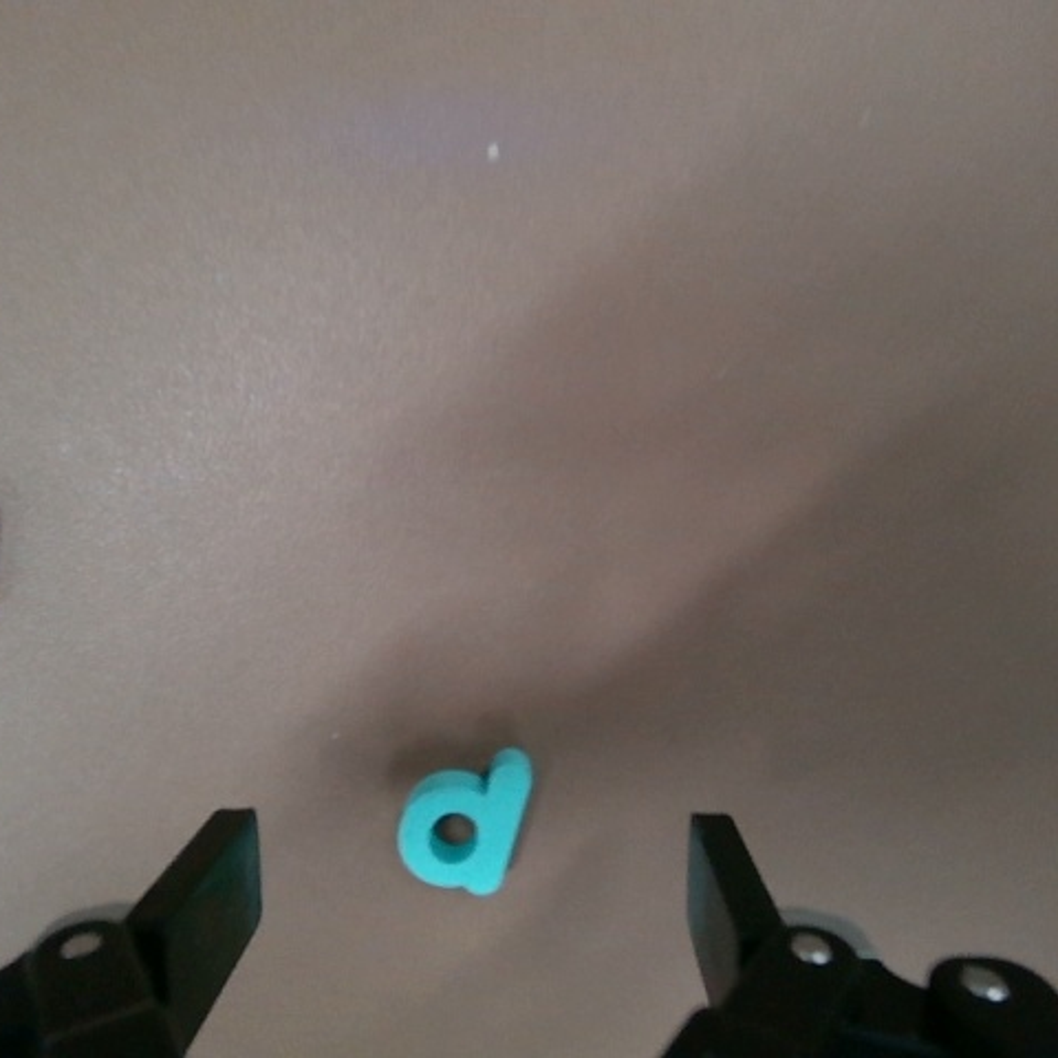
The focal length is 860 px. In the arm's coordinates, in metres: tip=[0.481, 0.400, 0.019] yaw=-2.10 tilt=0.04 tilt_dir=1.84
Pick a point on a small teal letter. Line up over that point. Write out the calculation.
Small teal letter: pixel (470, 865)
Where the gripper would land: (486, 803)
Gap right in the picture ~ -0.004 m
Gap up in the picture ~ -0.014 m
Picture right, in the arm's axes = (cos(yaw), sin(yaw)) = (cos(-2.10), sin(-2.10)) = (-0.505, -0.863)
Picture up, in the arm's axes = (-sin(yaw), cos(yaw)) = (0.863, -0.505)
Move = gap right * picture right + gap up * picture up = -0.004 * (-0.505, -0.863) + (-0.014) * (0.863, -0.505) = (-0.010, 0.011) m
New position = tip + move = (0.481, 0.400) + (-0.010, 0.011) = (0.471, 0.411) m
Length of the move = sqrt((-0.010)**2 + 0.011**2) = 0.015 m
Lined up before the move (within 0.02 m)? 0.015 < 0.02, so yes
